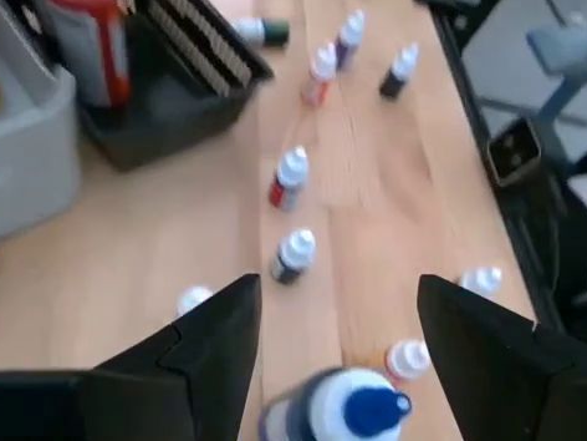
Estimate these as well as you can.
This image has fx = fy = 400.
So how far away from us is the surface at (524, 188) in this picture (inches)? around 11.9 in
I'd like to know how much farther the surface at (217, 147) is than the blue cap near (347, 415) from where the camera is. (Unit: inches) around 6.5 in
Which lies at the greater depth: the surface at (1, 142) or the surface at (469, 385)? the surface at (1, 142)
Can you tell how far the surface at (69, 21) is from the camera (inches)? around 8.7 in
